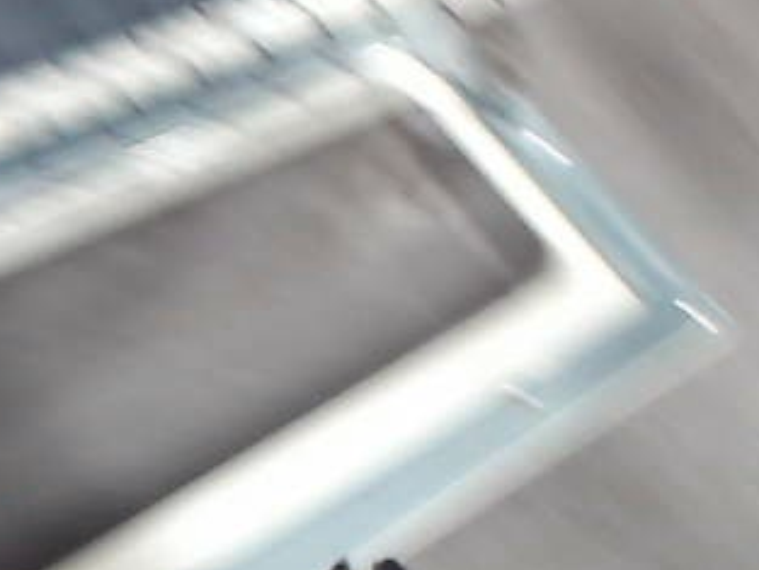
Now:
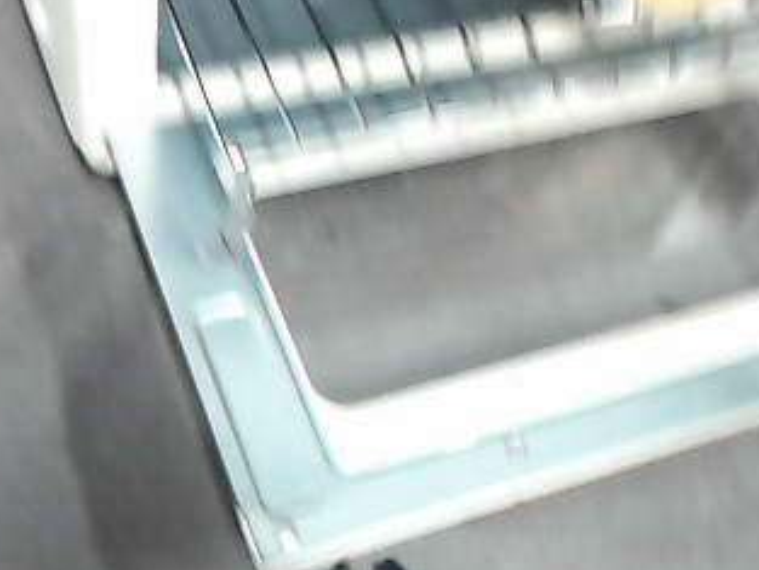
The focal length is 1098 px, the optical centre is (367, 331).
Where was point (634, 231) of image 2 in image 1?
[305, 290]
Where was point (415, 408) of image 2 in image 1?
out of view
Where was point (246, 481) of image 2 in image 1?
out of view
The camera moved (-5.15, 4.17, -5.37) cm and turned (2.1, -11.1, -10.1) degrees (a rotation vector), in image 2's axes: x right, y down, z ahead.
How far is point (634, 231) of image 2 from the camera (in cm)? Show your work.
Match in image 1: (305, 290)
Lens distortion: small
Corrected for the turn = (305, 290) rotated by (-2.1, 11.1, 10.1) degrees = (522, 339)
Shift in x = 522 - 634 = -112 px
Pixels from centre = 522 - 367 = 155 px
Depth = (focal length · move right - pixels from centre · move ahead) / shift = (1098 · (-5.15) - 155 · (-5.37)) / (-112) = (-5654.7 - (-832.35)) / (-112) = -4822.35 / (-112) = 43.1 cm
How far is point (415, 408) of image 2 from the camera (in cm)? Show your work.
Match in image 1: out of view, so can't triangulate
Depth by eye ≈ 32.5 cm
